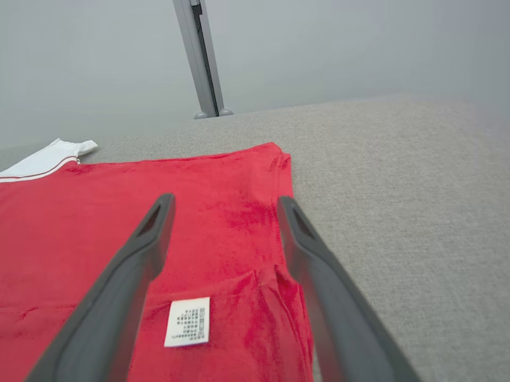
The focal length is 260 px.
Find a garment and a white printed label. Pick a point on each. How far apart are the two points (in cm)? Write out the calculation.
Garment: at (28, 236), depth ≈ 25.6 cm
White printed label: at (188, 313), depth ≈ 16.0 cm
Offset across the image ≈ 18.0 cm
Depth offset = 25.6 - 16.0 = 9.6 cm
Distance = sqrt(offset across the image^2 + depth offset^2) = sqrt(18.0^2 + 9.6^2) = 20.4 cm
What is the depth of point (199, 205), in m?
0.25
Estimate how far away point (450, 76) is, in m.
0.57
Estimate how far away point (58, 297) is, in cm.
20.0
